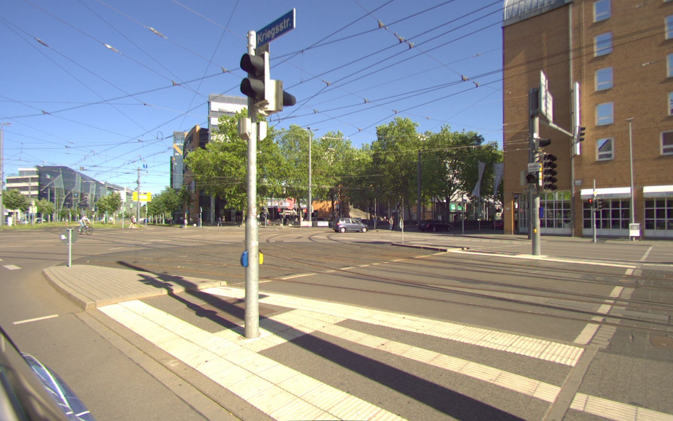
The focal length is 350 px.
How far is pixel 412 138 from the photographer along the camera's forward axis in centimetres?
6031

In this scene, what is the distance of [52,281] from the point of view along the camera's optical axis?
7441 millimetres

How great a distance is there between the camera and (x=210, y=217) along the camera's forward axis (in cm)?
7519

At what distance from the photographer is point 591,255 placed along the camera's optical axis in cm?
1436

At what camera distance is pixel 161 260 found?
40.1 feet

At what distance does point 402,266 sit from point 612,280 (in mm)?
4932

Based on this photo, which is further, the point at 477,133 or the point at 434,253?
the point at 477,133

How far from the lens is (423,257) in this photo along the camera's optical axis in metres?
12.9

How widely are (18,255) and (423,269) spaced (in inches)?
621

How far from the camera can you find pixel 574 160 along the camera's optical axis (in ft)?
95.8

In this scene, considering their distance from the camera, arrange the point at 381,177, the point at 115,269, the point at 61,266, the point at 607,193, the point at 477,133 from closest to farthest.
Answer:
the point at 115,269, the point at 61,266, the point at 607,193, the point at 477,133, the point at 381,177

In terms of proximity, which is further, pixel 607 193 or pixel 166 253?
pixel 607 193

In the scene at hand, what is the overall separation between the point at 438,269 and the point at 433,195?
40.2m

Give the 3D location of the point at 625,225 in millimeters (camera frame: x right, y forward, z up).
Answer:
(22744, 27008, -1175)

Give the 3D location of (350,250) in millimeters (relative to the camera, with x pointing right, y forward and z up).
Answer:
(869, 15962, -1828)

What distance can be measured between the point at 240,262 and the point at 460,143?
58032 mm

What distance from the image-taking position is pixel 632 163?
25.4 m

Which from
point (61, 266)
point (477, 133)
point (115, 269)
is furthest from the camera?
point (477, 133)

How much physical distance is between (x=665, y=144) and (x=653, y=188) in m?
3.14

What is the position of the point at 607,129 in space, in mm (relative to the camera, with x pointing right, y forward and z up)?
(21846, 27678, 6159)

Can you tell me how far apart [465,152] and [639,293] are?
59.4 metres

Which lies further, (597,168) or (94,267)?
(597,168)

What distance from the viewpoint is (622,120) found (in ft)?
88.8
